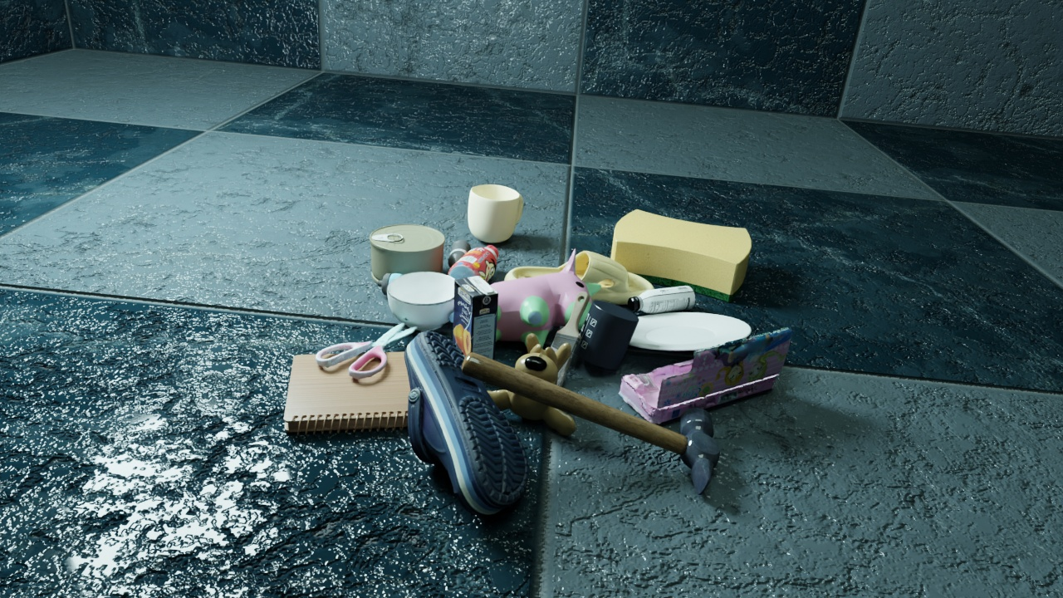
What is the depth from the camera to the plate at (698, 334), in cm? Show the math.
Opposite edges: (633, 331), (751, 331)
Actual size parallel to the image plane ≈ 18.0 cm
Apparent size = 751 − 633 = 118 px
Focal length ≈ 760 px
Distance from the camera = focal length × actual size / apparent size = 760 × 18.0 / 118 = 115.9 cm
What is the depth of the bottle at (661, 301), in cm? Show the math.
Opposite edges: (626, 304), (695, 296)
Actual size parallel to the image plane ≈ 11.6 cm
Apparent size = √((695 − 626)² + (304 − 296)²) = 69 px
Distance from the camera = focal length × actual size / apparent size = 760 × 11.6 / 69 = 127.8 cm
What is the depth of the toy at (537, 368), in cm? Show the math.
Opposite edges: (529, 334), (568, 436)
Actual size parallel to the image plane ≈ 14.0 cm
Apparent size = √((568 − 529)² + (436 − 334)²) = 109 px
Distance from the camera = focal length × actual size / apparent size = 760 × 14.0 / 109 = 97.6 cm
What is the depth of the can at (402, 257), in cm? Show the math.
Opposite edges: (370, 253), (443, 253)
Actual size parallel to the image plane ≈ 12.6 cm
Apparent size = 443 − 370 = 73 px
Distance from the camera = focal length × actual size / apparent size = 760 × 12.6 / 73 = 131.2 cm
